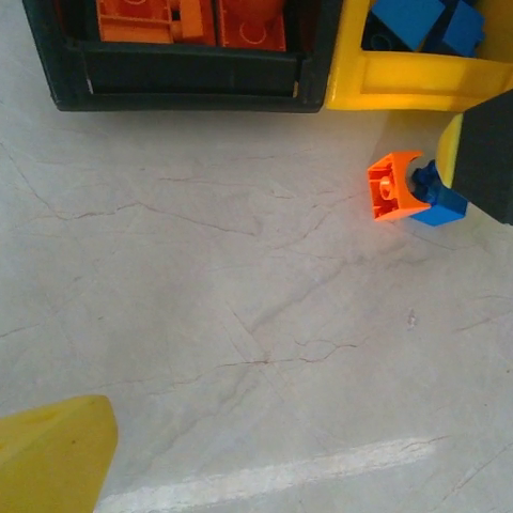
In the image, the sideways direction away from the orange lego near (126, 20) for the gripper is right.
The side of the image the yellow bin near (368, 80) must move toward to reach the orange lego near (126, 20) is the left.
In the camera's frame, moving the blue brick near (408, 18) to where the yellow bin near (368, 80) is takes 0.02 m to the left, 0.04 m down and 0.02 m back.
